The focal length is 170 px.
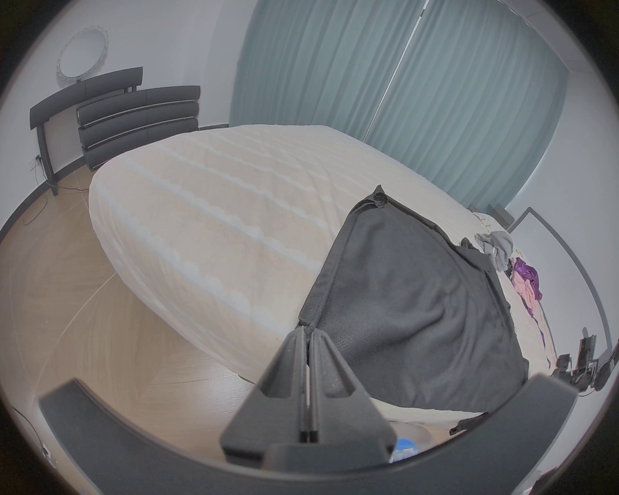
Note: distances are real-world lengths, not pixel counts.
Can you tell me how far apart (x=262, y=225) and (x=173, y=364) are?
516 mm

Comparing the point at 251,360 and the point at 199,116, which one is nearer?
the point at 251,360

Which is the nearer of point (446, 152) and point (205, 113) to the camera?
point (446, 152)

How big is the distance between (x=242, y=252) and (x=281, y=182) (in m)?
0.173

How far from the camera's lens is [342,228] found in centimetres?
24.1

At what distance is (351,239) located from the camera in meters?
0.226

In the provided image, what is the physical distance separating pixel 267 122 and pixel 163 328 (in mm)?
2067

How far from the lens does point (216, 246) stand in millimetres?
166

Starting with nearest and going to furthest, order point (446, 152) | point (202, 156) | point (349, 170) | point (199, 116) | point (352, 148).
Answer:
point (202, 156) < point (349, 170) < point (352, 148) < point (446, 152) < point (199, 116)

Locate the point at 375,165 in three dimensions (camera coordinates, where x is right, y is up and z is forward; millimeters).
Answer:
(287, 356, 657)

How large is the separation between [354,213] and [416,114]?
1620mm

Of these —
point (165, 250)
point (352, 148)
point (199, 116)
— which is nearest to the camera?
point (165, 250)

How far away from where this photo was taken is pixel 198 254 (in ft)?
0.508

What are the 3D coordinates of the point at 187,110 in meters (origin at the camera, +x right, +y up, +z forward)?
(-1.194, 1.344, 1.121)

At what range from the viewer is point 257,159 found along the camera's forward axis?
1.089 ft

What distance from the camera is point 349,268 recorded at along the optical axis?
0.189m

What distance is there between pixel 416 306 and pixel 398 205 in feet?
0.911

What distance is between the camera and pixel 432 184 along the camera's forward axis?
104.1 centimetres

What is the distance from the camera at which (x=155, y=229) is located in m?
0.152

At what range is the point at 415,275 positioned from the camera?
219 millimetres

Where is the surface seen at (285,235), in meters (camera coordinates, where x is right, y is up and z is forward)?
(-0.030, 0.015, 0.207)

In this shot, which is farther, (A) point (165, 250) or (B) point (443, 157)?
(B) point (443, 157)

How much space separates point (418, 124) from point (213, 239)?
180.6cm
